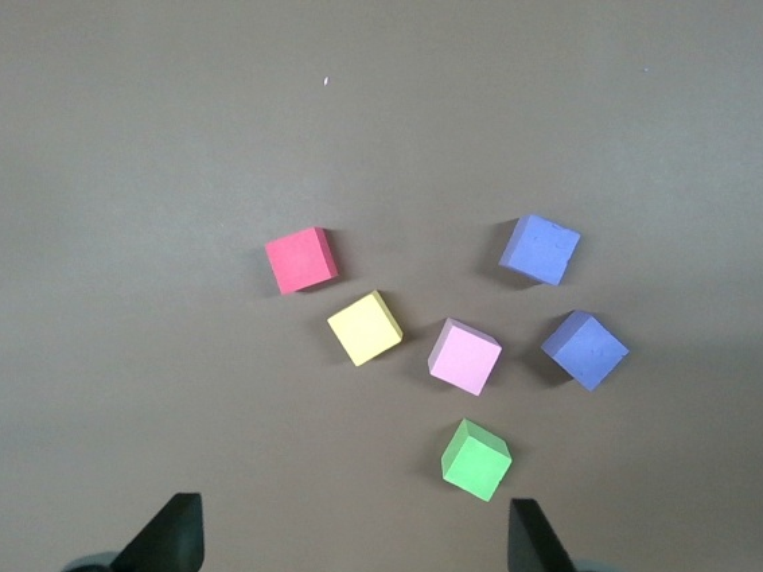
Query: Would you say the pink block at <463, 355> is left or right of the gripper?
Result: Right.
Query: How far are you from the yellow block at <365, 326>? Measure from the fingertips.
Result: 42.0cm.
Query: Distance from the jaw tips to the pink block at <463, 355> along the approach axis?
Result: 41.4cm.
